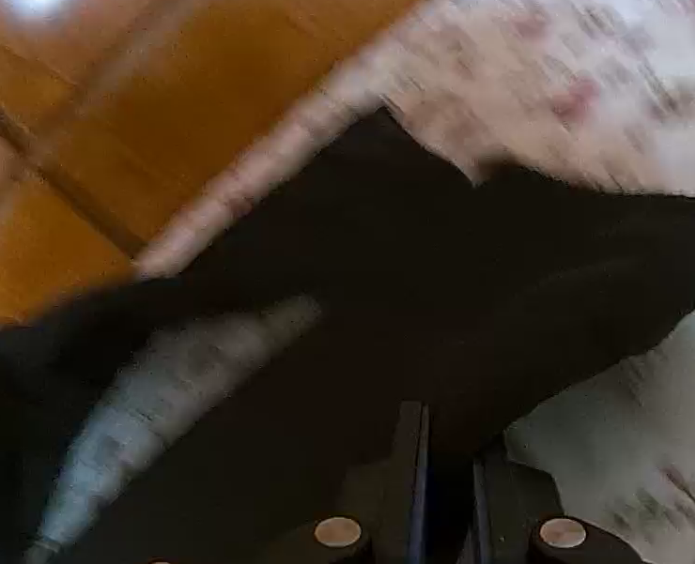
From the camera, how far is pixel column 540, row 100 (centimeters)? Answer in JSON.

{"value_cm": 25.7}

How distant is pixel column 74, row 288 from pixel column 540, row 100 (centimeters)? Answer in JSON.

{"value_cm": 47.9}

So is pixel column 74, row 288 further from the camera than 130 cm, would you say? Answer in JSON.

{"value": false}

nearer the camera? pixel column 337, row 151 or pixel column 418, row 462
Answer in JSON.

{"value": "pixel column 418, row 462"}

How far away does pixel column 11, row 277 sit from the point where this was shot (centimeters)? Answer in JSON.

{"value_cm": 52.2}

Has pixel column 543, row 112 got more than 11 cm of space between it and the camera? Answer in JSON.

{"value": true}

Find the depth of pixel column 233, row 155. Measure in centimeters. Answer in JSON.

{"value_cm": 52.0}

